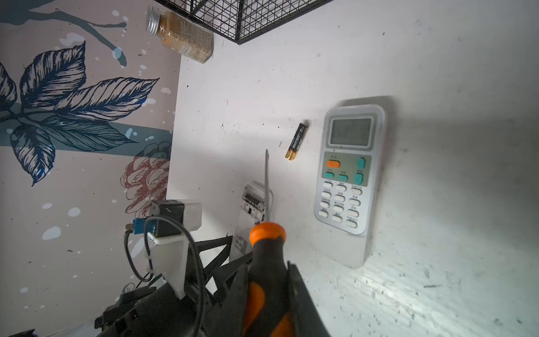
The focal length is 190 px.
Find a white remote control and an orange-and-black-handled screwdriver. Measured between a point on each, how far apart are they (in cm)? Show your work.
White remote control: pixel (354, 125), depth ≈ 16.8 cm
Orange-and-black-handled screwdriver: pixel (266, 321), depth ≈ 6.5 cm
Offset across the image ≈ 11.4 cm
Depth offset = 16.8 - 6.5 = 10.3 cm
Total distance = √(offset across the image² + depth offset²) = √(11.4² + 10.3²) = 15.4 cm
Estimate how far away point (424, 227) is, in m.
0.143
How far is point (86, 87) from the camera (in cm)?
46.8
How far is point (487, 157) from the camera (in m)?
0.122
